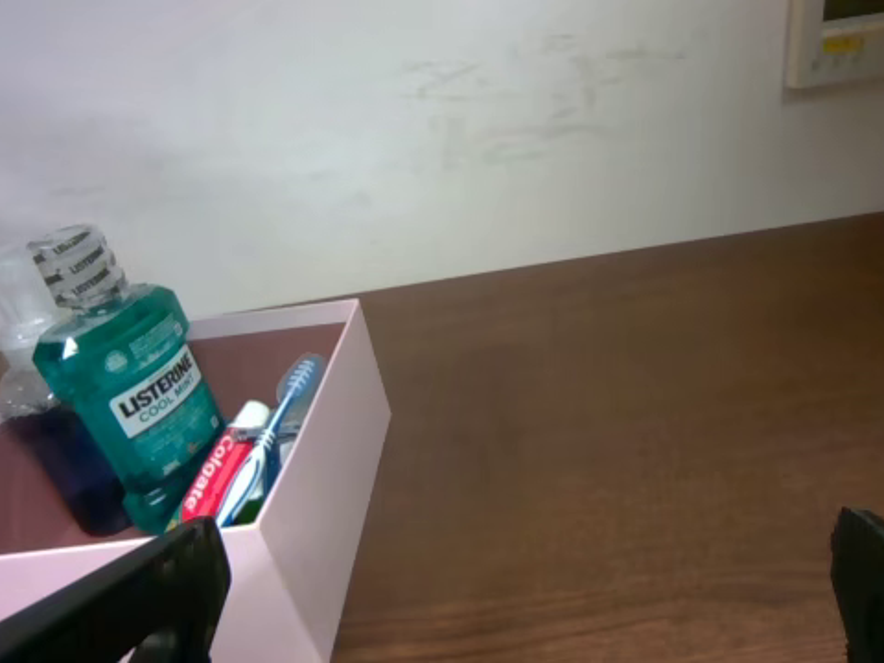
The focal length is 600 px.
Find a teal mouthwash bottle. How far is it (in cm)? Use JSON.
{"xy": [115, 360], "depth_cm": 30.0}
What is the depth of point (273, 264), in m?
0.614
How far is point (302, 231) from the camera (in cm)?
60.0
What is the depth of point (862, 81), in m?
0.576
